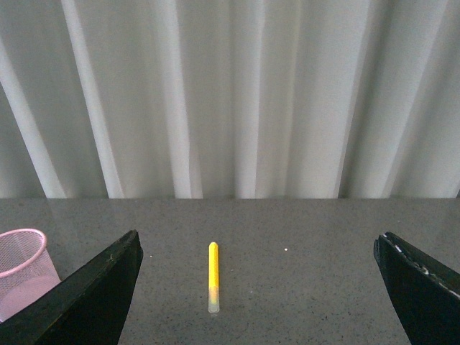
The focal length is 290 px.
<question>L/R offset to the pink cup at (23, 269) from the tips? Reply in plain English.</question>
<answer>The sideways correction needed to align the end effector with the pink cup at (23, 269) is 26.9 centimeters to the left.</answer>
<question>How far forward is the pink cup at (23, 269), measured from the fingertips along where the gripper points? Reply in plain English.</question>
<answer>Moving straight along its axis, the tool tip reaches the level of the pink cup at (23, 269) after 17.3 centimeters.</answer>
